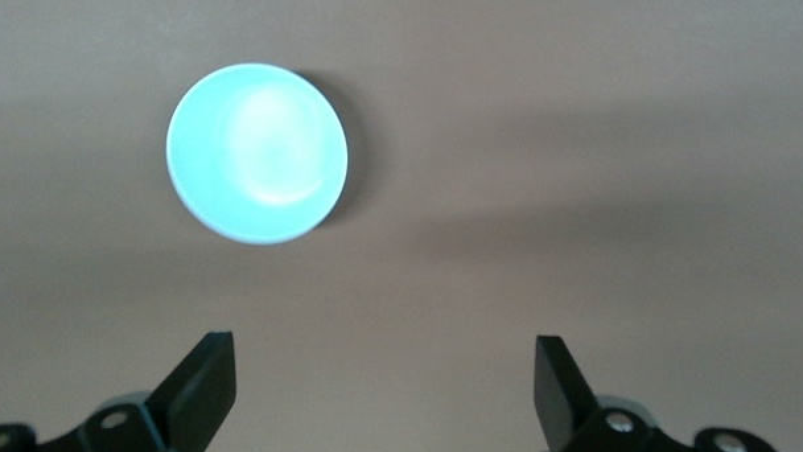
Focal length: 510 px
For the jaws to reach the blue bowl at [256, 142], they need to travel 10.9 cm left, 4.8 cm up and 21.9 cm forward.
